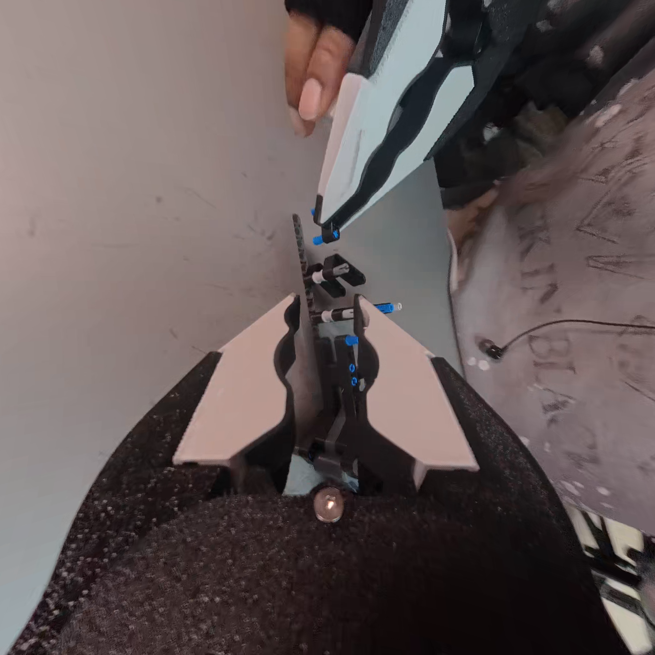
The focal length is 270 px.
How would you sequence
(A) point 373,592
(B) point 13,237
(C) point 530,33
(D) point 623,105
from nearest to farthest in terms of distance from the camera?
(A) point 373,592
(B) point 13,237
(D) point 623,105
(C) point 530,33

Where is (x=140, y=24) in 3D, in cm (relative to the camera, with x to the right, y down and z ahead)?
(-11.2, -18.1, 16.4)

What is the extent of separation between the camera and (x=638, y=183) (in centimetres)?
19.5

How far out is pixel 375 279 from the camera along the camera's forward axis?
0.767 feet

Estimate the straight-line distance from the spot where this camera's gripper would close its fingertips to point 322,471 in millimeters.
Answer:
97

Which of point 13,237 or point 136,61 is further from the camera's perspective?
point 136,61

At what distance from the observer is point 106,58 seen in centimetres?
15.2

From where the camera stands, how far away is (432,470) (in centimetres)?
6.2

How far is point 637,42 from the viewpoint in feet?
0.710

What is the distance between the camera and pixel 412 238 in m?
0.268

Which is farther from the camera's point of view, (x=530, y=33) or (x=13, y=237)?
(x=530, y=33)

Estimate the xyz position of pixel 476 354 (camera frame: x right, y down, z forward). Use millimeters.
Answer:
(145, 26, 266)

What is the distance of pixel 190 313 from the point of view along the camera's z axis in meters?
0.155

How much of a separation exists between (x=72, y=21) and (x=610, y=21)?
0.382 m

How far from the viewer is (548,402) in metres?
0.226

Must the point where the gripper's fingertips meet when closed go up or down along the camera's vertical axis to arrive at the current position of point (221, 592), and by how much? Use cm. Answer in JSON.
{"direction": "down", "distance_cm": 5.4}

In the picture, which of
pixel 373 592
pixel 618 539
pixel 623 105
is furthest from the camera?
pixel 618 539

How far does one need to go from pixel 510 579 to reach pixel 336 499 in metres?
0.029

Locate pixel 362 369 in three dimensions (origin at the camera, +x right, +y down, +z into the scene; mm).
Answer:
(14, 17, 110)

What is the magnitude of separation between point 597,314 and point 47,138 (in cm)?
35.3

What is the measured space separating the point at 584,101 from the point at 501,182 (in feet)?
0.275

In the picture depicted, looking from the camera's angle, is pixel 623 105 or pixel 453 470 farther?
pixel 623 105

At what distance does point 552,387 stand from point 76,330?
31.8 centimetres

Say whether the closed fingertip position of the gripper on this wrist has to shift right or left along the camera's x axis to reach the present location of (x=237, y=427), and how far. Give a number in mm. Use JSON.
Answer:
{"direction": "left", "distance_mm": 23}

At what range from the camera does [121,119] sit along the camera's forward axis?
0.496ft

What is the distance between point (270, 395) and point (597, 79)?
1.251 ft

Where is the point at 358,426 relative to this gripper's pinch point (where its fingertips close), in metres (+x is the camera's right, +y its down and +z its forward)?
(0.017, 0.070, 0.001)
